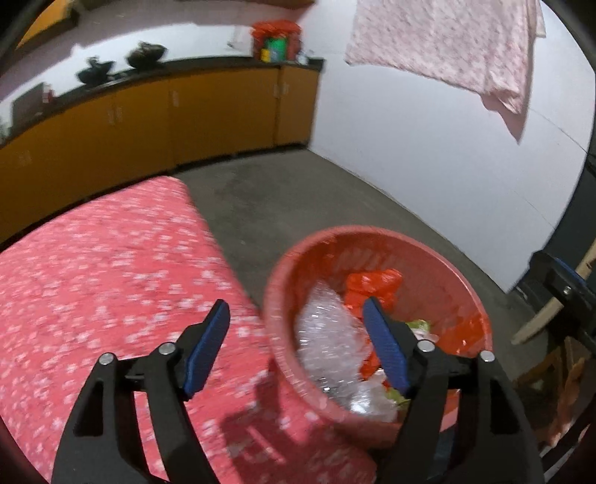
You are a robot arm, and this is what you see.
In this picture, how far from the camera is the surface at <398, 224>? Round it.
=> 4 feet
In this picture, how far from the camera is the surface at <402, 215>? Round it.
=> 4 feet
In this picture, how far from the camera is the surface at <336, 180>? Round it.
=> 5 feet
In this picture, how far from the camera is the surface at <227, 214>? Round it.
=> 4 feet
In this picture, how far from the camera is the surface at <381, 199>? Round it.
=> 5 feet
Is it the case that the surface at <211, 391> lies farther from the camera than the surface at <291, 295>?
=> no
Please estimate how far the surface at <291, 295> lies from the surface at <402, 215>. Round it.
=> 4 feet
